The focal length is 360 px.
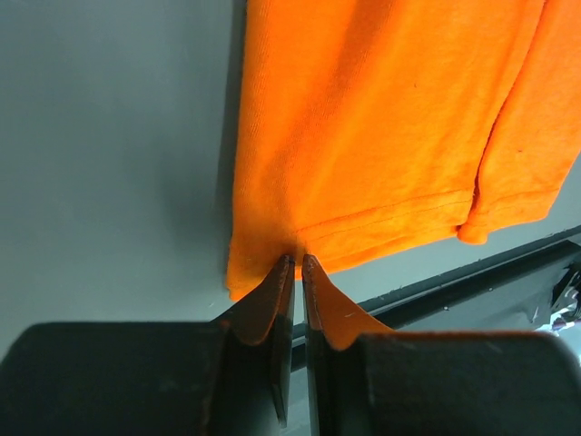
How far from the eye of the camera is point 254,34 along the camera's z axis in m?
0.095

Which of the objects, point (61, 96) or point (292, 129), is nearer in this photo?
point (61, 96)

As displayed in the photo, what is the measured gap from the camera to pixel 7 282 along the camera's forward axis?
10.4cm

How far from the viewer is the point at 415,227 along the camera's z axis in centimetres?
17.2

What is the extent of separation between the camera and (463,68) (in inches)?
5.30

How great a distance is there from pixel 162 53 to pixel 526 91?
15.5 centimetres

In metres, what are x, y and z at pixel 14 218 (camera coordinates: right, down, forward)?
(-0.077, 0.000, 0.095)

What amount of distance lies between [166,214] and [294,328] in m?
0.113

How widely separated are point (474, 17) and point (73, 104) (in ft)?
0.429

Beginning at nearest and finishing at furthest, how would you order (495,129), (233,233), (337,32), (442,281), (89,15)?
(89,15) < (337,32) < (233,233) < (495,129) < (442,281)

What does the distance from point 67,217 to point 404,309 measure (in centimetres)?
21.9

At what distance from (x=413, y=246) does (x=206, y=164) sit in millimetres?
120

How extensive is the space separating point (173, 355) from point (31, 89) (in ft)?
0.273

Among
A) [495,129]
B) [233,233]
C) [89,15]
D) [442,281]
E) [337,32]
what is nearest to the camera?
[89,15]

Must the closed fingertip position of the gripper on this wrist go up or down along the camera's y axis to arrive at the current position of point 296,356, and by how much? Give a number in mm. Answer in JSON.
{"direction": "down", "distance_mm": 63}

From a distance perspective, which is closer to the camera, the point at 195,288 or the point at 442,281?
the point at 195,288

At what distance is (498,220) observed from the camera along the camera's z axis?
0.678 ft

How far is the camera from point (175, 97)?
0.322 feet

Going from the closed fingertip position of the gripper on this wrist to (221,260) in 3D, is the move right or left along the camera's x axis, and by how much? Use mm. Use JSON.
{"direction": "left", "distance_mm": 30}

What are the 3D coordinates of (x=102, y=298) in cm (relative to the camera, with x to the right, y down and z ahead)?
(-6.7, 2.8, 12.3)

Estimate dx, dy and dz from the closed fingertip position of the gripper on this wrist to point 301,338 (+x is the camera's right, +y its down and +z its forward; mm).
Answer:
(3, 53, 65)

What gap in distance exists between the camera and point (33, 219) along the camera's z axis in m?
0.098

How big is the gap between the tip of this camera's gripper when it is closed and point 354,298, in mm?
65

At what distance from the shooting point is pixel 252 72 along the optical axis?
10.0 centimetres

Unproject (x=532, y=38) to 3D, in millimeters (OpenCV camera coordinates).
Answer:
(95, -72, 141)

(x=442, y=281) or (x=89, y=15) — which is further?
(x=442, y=281)

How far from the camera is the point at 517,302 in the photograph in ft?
1.104
